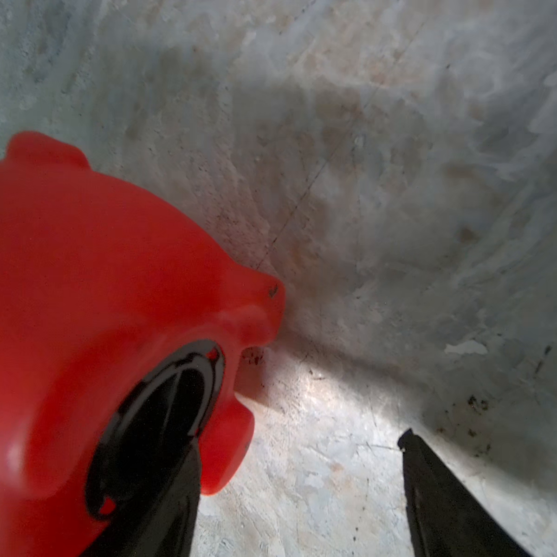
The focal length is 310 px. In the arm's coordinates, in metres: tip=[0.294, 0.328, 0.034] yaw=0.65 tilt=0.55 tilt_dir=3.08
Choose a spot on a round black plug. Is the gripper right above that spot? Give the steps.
Round black plug: pixel (168, 410)
Spot straight below the gripper: (327, 408)
Gap right in the image ≈ -0.023 m
Gap up in the image ≈ 0.021 m
Image right, in the arm's axes = (cos(yaw), sin(yaw)) = (cos(0.65), sin(0.65)) = (0.796, 0.605)
Image up, in the arm's axes = (-sin(yaw), cos(yaw)) = (-0.605, 0.796)
Move = gap right * image right + gap up * image up = -0.023 * (0.796, 0.605) + 0.021 * (-0.605, 0.796) = (-0.031, 0.003) m
Target = tip + move = (0.294, 0.328) + (-0.031, 0.003) = (0.263, 0.331) m
Distance to move = sqrt((-0.031)^2 + 0.003^2) = 0.031 m
Lined up (within 0.02 m)? 0.031 >= 0.02, so no
